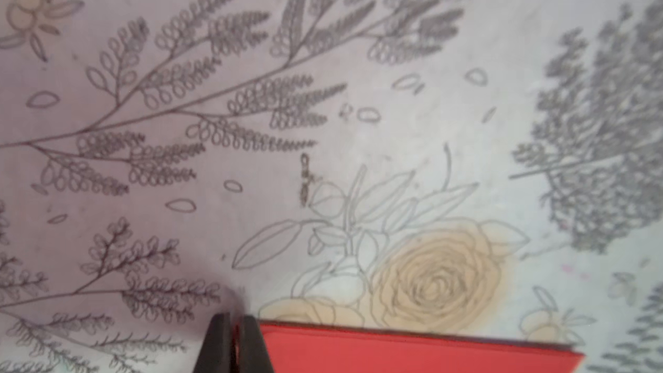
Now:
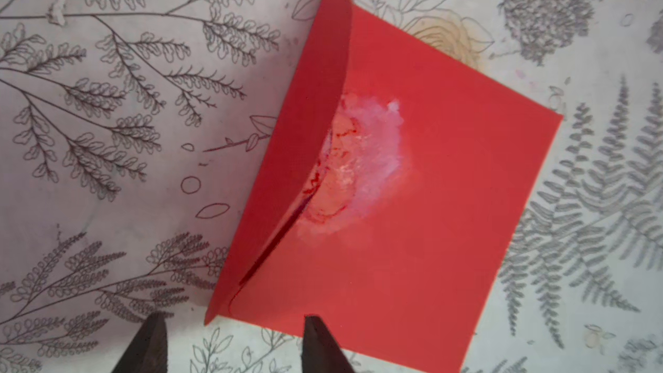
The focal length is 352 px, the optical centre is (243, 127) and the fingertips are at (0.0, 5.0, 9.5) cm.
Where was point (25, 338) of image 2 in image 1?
out of view
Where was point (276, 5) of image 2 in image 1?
[210, 259]
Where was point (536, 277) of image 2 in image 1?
out of view
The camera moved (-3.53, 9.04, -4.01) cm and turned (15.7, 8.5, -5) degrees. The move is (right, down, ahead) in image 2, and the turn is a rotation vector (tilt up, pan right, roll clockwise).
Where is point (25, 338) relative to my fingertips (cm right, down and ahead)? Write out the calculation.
Match in image 1: out of view, so can't triangulate
Estimated depth: about 11.0 cm
Right of the camera: about -6.8 cm
Down from the camera: about 6.1 cm
From the fingertips = (right, down, depth) - fingertips = (-6.8, 6.1, 11.0) - (0.0, 5.0, 9.5) = (-6.8, 1.1, 1.5) cm
Is that point where the fingertips would close? no
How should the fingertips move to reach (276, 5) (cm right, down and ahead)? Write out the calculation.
Match in image 1: (210, 259)
Lens distortion: small
Corrected for the turn = (210, 259) rotated by (-15.7, -8.5, 5) degrees = (127, 385)
Parallax in y = 385 - 5 = 380 px
Pixels from centre = 385 - 127 = 258 px
Depth = (focal length * move down - pixels from centre * move ahead) / parallax = (352 * 9.04 - 258 * (-4.01)) / 380 = (3182.08 - (-1034.58)) / 380 = 4216.66 / 380 = 11.1 cm
Right of the camera: about 1.0 cm
Down from the camera: about -3.6 cm
From the fingertips = (right, down, depth) - fingertips = (1.0, -3.6, 11.1) - (0.0, 5.0, 9.5) = (1.0, -8.6, 1.6) cm
Is that point where the fingertips would close? no
